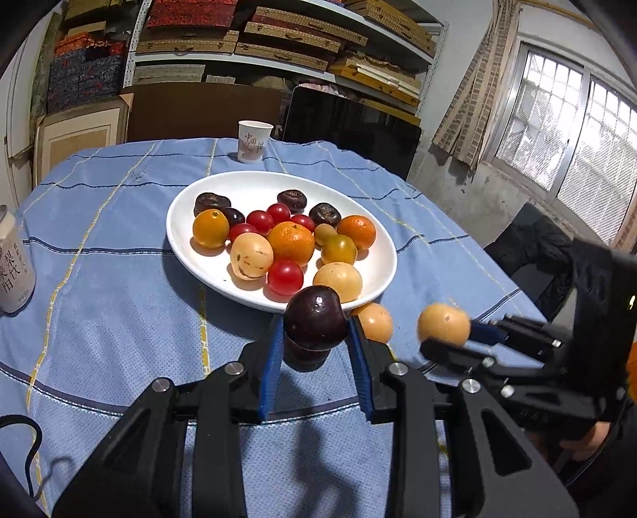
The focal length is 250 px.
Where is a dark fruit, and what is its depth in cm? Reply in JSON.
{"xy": [293, 198], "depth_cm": 31.8}
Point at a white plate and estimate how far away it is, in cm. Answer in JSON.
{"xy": [251, 191], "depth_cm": 32.6}
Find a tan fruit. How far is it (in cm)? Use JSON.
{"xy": [443, 322], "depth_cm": 14.5}
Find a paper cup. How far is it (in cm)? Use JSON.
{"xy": [253, 132], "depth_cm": 41.6}
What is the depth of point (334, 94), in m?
1.233
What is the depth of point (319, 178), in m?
0.487
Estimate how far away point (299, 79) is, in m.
1.144
